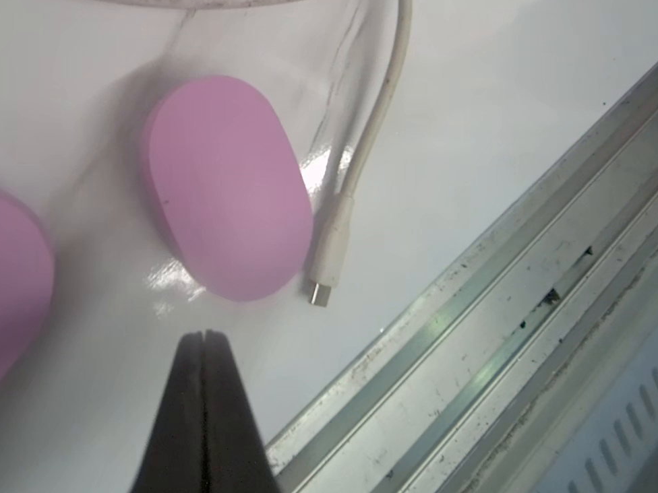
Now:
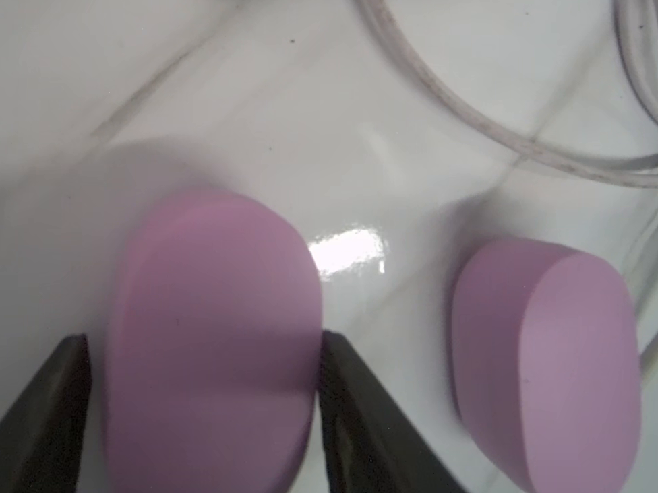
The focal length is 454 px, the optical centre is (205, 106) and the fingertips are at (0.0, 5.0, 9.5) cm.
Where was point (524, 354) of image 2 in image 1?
[157, 180]
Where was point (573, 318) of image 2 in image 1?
[203, 134]
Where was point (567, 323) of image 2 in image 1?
[197, 140]
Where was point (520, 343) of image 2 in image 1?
[151, 172]
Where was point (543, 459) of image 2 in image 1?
[206, 262]
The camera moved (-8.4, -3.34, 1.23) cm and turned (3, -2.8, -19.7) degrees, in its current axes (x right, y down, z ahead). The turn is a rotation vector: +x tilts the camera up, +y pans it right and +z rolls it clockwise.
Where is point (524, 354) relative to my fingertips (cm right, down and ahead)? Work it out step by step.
Match in image 1: (157, 180)
Lens distortion: small
Corrected for the turn = (157, 180) rotated by (-3, 2.8, 19.7) degrees = (152, 187)
Parallax in x = 152 − 524 = -372 px
Pixels from centre = 152 − 205 = -53 px
Depth = (focal length × move right − pixels from centre × move ahead) / parallax = (454 × (-8.4) − (-53) × 1.23) / (-372) = (-3813.6 − (-65.19)) / (-372) = -3748.41 / (-372) = 10.1 cm
Right of the camera ≈ 7.1 cm
Down from the camera ≈ 5.2 cm
Offset = (right, down, depth) − fingertips = (7.1, 5.2, 10.1) − (0.0, 5.0, 9.5) = (7.1, 0.2, 0.6) cm
If I closed now, would that point be between the fingertips? no
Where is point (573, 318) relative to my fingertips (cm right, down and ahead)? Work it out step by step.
Match in image 1: (203, 134)
Lens distortion: small
Corrected for the turn = (203, 134) rotated by (-3, 2.8, 19.7) degrees = (211, 159)
Parallax in x = 211 − 573 = -362 px
Pixels from centre = 211 − 205 = 6 px
Depth = (focal length × move right − pixels from centre × move ahead) / parallax = (454 × (-8.4) − 6 × 1.23) / (-362) = (-3813.6 − 7.38) / (-362) = -3820.98 / (-362) = 10.6 cm
Right of the camera ≈ 8.6 cm
Down from the camera ≈ 4.7 cm
Offset = (right, down, depth) − fingertips = (8.6, 4.7, 10.6) − (0.0, 5.0, 9.5) = (8.6, -0.3, 1.1) cm
If I closed now, would that point be between the fingertips? no
